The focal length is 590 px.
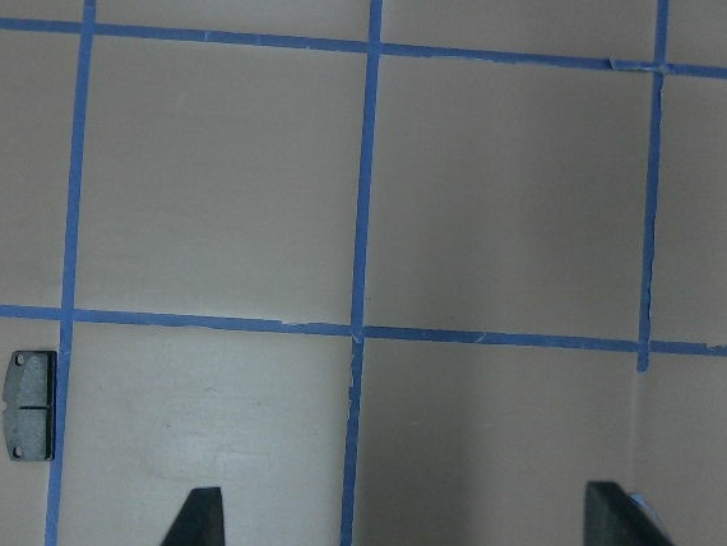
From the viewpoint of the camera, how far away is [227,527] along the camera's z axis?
0.48 metres

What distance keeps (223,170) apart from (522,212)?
0.25 m

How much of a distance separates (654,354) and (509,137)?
0.726 ft

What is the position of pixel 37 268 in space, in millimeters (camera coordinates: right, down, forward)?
(-270, -4, 485)

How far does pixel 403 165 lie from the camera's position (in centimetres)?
50.2

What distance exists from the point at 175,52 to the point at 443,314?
0.31 meters

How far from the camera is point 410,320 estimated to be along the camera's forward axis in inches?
19.54

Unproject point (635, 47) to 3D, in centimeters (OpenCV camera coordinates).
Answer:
(23.3, -19.3, 51.4)

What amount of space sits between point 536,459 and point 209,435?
10.75 inches

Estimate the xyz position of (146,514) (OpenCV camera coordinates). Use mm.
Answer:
(-179, 199, 480)

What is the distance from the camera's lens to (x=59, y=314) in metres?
0.48

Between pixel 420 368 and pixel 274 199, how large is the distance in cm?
18.6

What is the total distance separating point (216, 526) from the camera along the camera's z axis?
0.451 feet

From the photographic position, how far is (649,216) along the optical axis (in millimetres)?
509

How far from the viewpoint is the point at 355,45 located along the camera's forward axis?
50.5 centimetres

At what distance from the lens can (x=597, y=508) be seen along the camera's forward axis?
0.14 meters

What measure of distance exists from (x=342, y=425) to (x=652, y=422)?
0.26 m

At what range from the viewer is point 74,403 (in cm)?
48.1
